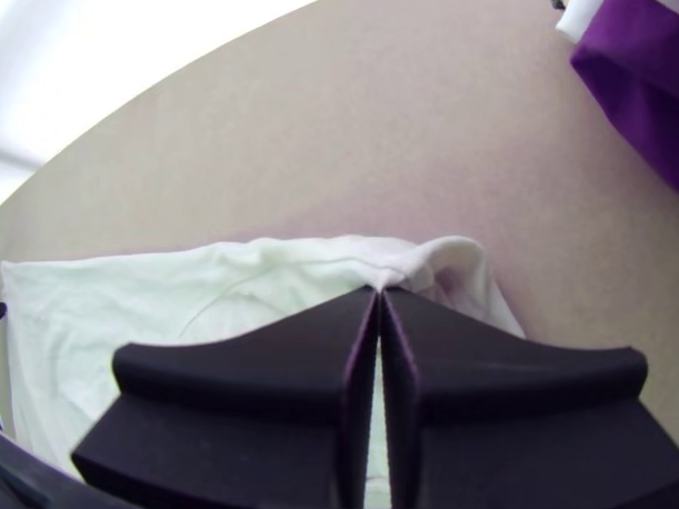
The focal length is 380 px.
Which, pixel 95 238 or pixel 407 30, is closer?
pixel 407 30

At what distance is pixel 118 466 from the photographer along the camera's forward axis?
0.106 ft

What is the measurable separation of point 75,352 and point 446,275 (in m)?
0.300

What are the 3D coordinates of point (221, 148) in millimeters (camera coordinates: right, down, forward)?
(-73, -62, 220)

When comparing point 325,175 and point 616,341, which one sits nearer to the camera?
point 616,341

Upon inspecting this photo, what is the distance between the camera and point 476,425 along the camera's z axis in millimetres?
40

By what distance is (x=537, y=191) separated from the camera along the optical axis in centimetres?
14.7

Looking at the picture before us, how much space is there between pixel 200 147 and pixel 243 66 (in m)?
0.059

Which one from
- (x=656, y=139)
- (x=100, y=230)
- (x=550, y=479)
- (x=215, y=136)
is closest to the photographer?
(x=550, y=479)

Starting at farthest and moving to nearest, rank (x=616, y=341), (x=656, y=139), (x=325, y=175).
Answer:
(x=325, y=175) → (x=616, y=341) → (x=656, y=139)

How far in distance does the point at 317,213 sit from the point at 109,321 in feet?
0.606

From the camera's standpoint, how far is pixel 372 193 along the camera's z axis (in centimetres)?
17.8

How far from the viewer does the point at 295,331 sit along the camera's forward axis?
0.217 ft

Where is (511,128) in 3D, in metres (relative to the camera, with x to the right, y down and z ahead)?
(0.077, -0.055, 0.152)

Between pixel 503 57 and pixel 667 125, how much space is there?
4.05 inches

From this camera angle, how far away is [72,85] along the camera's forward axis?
33.1 centimetres

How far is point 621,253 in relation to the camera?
130 millimetres

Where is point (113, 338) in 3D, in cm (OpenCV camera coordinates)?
(-16.6, 6.7, 24.1)

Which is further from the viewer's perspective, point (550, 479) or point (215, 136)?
point (215, 136)

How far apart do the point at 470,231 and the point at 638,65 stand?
0.101m

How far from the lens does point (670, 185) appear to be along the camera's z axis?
0.080 m

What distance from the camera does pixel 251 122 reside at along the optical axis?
0.694 feet

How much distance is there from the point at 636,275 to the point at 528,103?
0.304 ft
